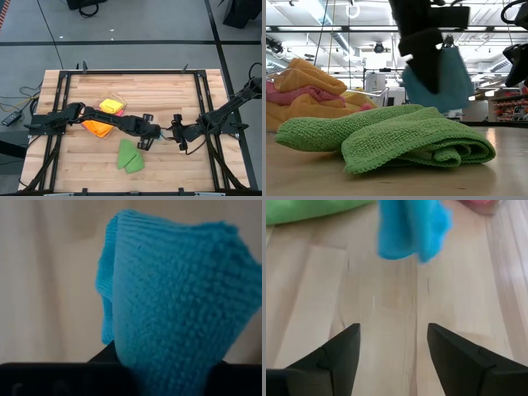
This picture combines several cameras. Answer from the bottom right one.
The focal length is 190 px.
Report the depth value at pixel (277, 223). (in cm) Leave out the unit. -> 21.1
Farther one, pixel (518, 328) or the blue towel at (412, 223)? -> pixel (518, 328)
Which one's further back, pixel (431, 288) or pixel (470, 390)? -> pixel (431, 288)
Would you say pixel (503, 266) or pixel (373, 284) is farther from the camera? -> pixel (503, 266)
